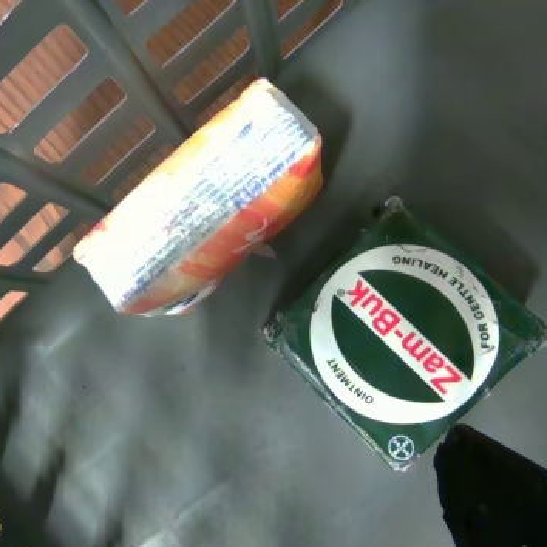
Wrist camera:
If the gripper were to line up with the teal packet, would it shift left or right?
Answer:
right
